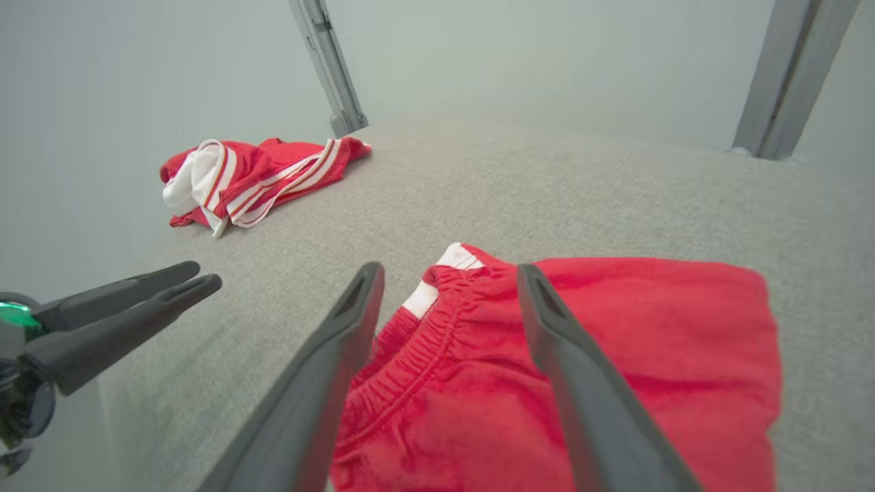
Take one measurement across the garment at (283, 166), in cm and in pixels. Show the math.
Real size ~ 22.0 cm
Opposite edges: (165, 202), (364, 143)
Apparent size = sqrt((364 - 165)**2 + (202 - 143)**2) = 208 px
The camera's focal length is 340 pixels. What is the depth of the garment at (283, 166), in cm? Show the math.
Depth = focal length * real size / apparent size = 340 * 22.0 / 208 = 36.0 cm
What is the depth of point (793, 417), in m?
0.125
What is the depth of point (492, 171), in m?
0.321
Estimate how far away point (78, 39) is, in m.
0.607
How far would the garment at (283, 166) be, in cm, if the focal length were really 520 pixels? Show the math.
Depth = focal length * real size / apparent size = 520 * 22.0 / 208 = 55.0 cm
